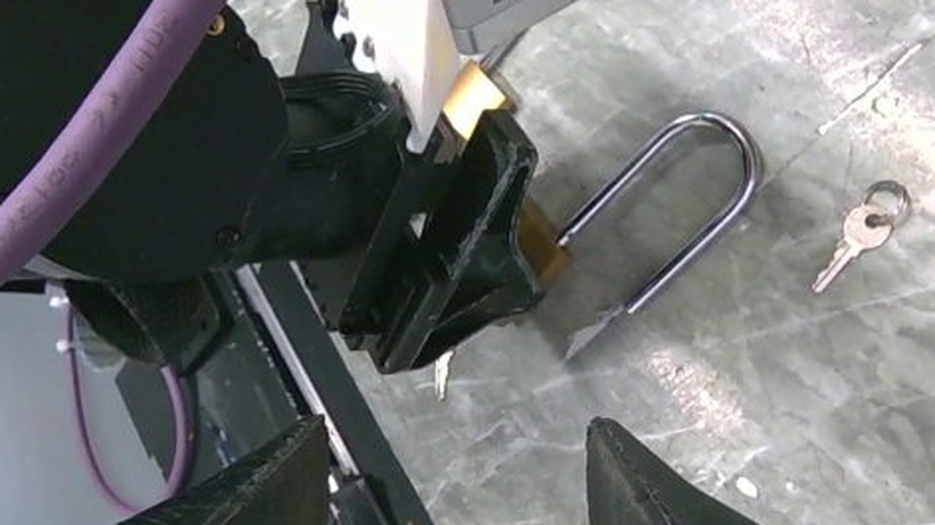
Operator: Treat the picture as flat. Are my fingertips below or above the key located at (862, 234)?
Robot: below
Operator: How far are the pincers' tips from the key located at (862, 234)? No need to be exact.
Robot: 7 inches
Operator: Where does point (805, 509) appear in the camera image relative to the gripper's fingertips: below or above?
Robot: below
